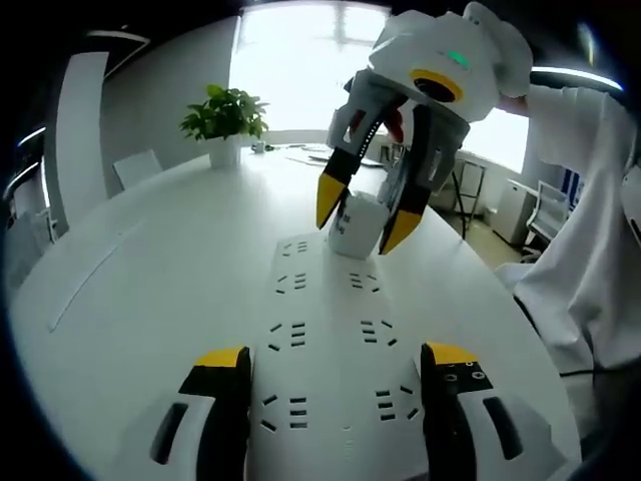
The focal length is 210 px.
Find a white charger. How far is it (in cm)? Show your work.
Location: (353, 222)
Edge pixels: (336, 214), (380, 236)
Apparent size = √((380 - 336)² + (236 - 214)²) = 49 px
Physical size ≈ 4.0 cm
Depth = focal length · physical size / apparent size = 210 · 4.0 / 49 = 17.1 cm
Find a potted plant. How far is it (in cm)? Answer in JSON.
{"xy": [222, 116], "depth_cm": 60.1}
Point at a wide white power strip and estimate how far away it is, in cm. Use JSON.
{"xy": [326, 331], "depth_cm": 11.2}
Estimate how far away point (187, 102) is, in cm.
156.5
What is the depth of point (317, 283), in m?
0.146
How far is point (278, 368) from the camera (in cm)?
9.2
